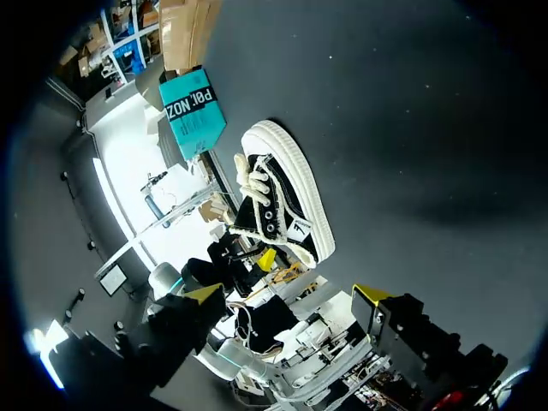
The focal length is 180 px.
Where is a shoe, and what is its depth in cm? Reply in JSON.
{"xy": [280, 213], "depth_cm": 25.9}
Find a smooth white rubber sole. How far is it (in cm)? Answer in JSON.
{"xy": [280, 145], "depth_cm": 23.4}
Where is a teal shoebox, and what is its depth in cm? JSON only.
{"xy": [194, 116], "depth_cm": 38.4}
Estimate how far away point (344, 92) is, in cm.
13.3
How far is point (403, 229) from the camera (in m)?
0.161
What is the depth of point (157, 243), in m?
3.006
